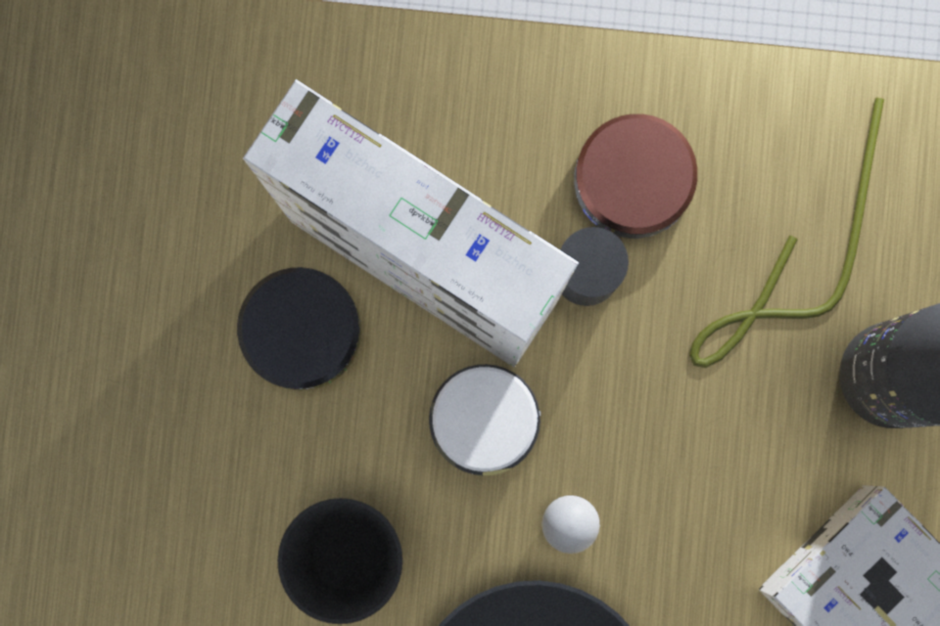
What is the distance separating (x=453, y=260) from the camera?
40.16 inches

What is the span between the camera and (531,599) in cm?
125.8

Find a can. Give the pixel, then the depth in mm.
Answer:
(299, 329), 1262 mm

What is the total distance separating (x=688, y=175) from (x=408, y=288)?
8.77 inches

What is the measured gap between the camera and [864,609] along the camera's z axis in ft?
3.983

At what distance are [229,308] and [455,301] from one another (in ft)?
0.972

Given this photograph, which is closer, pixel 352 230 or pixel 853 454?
pixel 352 230

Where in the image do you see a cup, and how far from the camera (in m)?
(340, 560), 1.280 m

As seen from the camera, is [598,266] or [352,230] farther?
[598,266]

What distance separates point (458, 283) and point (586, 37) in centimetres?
35.8

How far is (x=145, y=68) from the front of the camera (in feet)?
4.306

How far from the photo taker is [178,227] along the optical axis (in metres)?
1.303

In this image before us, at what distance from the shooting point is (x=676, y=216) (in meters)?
1.271

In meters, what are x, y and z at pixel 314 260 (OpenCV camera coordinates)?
(-0.111, -0.037, 1.301)

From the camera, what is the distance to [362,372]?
4.249 feet

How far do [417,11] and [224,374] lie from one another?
0.968 ft

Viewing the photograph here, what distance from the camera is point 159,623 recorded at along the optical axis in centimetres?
128.1

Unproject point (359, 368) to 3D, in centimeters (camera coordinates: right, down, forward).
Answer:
(-7.8, 3.9, 129.5)

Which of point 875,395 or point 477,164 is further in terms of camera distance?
point 477,164
